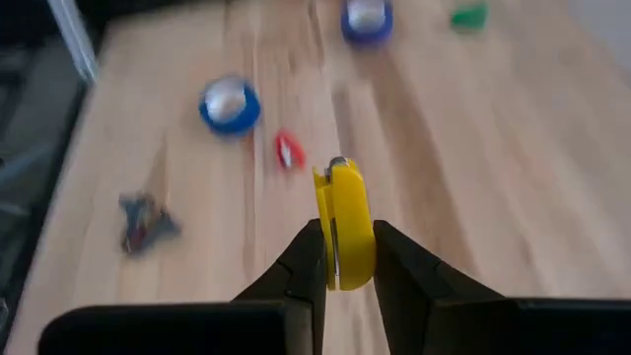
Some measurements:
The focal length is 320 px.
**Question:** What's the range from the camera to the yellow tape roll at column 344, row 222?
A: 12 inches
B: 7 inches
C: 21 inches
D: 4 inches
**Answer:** D

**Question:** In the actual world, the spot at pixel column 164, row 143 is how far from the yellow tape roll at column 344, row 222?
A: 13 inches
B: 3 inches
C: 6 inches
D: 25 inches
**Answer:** A

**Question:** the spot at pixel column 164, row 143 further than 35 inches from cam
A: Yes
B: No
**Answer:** B

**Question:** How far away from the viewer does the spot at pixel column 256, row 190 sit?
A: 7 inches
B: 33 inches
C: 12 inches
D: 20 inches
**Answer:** C

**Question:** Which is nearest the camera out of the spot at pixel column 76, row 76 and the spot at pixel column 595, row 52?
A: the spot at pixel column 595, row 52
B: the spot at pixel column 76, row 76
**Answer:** A

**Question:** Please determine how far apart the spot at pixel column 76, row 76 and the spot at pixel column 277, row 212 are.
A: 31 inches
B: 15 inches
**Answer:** B

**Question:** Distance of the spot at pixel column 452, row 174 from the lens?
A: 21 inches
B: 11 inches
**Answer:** B

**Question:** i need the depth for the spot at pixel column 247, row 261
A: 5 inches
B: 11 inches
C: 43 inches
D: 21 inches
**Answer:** B

